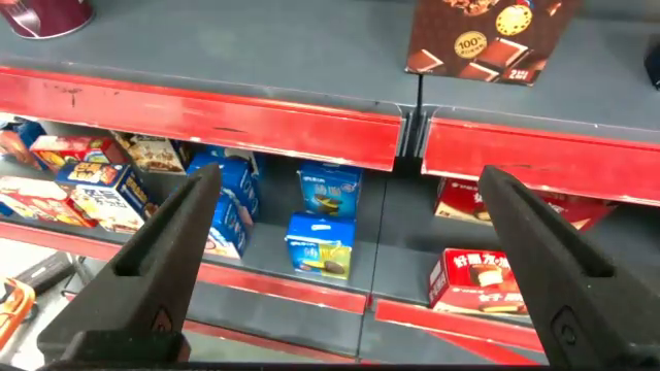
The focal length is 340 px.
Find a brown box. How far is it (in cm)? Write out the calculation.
Position in the image: (485, 40)
Endpoints: (410, 42), (556, 42)
Size in the image = 556 - 410 = 146 px
Physical size: about 8.4 cm
Distance = focal length * physical size / size in the image = 340 * 8.4 / 146 = 19.6 cm
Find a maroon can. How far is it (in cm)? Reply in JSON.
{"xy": [39, 19], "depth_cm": 26.3}
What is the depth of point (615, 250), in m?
0.563
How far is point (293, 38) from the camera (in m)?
0.263
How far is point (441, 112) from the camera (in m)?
0.216
